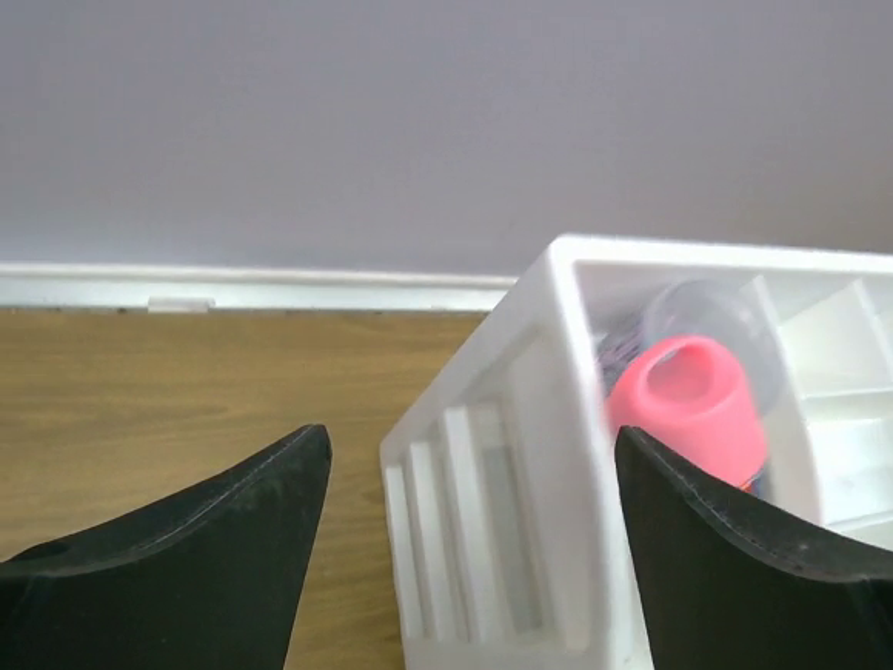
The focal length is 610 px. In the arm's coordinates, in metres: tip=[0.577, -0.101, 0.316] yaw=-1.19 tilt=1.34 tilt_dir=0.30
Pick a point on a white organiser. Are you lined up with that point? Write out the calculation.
White organiser: at (528, 489)
Where the gripper would land if it went straight down: (340, 573)
Error right in the picture ≈ 0.043 m
Error up in the picture ≈ 0.008 m
Picture right, in the arm's axes = (cos(yaw), sin(yaw)) = (cos(-1.19), sin(-1.19)) = (0.372, -0.928)
Picture up, in the arm's axes = (-sin(yaw), cos(yaw)) = (0.928, 0.372)
Move = error right × picture right + error up × picture up = 0.043 × (0.372, -0.928) + 0.008 × (0.928, 0.372) = (0.023, -0.037) m
New position = tip + move = (0.577, -0.101) + (0.023, -0.037) = (0.600, -0.138) m
Distance to move = √(0.023² + (-0.037)²) = 0.044 m
Lined up (within 0.02 m)? 0.044 ≥ 0.02, so no
